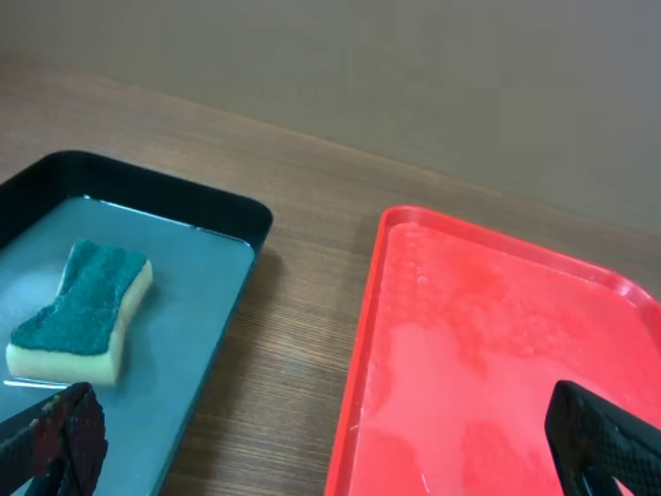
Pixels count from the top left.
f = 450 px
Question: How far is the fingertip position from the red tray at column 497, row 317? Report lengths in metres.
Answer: 0.334 metres

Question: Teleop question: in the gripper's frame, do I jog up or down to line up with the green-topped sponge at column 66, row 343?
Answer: down

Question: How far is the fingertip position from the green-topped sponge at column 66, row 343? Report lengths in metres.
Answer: 0.199 metres

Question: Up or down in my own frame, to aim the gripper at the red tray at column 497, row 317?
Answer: down

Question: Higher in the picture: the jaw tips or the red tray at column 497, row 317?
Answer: the red tray at column 497, row 317

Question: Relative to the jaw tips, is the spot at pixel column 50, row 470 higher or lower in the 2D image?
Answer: lower

